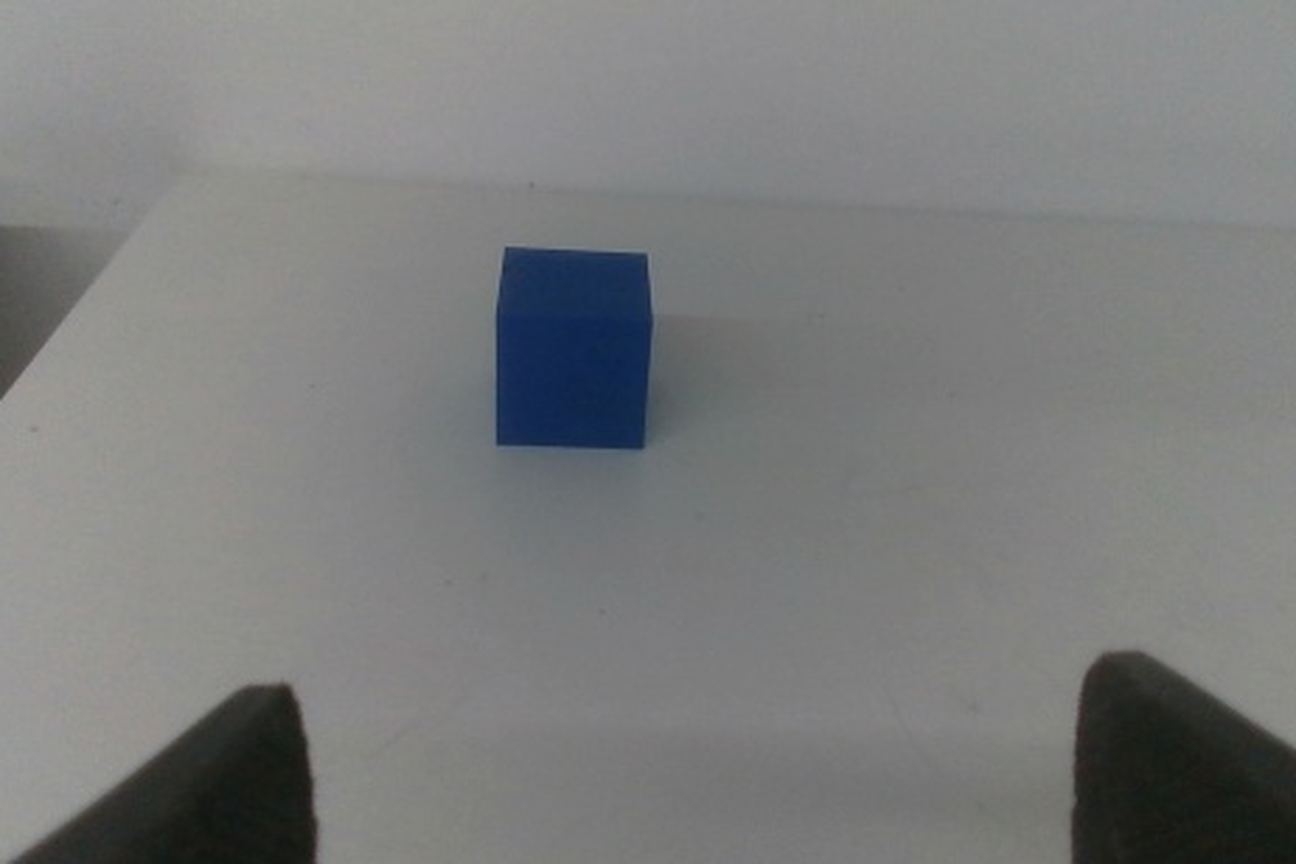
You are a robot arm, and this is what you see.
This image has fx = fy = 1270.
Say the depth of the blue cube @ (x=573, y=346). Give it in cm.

Approximately 41.4 centimeters

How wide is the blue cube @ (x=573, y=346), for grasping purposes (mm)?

Approximately 51 millimeters

